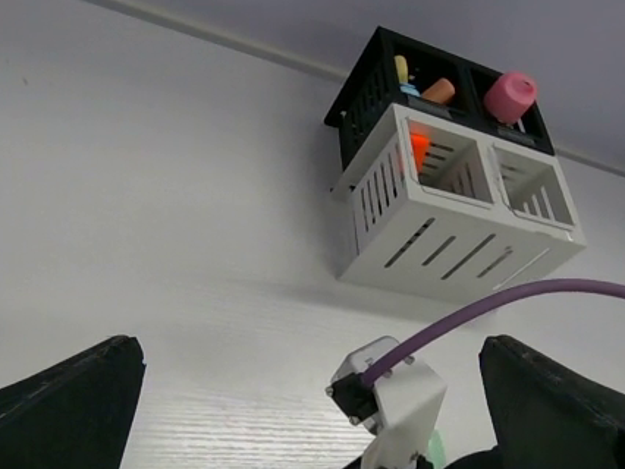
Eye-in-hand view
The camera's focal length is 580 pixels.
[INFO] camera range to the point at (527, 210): 566 millimetres
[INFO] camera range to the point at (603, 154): 895 millimetres
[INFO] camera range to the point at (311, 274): 521 millimetres
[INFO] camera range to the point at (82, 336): 407 millimetres
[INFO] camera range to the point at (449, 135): 512 millimetres
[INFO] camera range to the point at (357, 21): 696 millimetres
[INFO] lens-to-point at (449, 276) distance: 529 millimetres
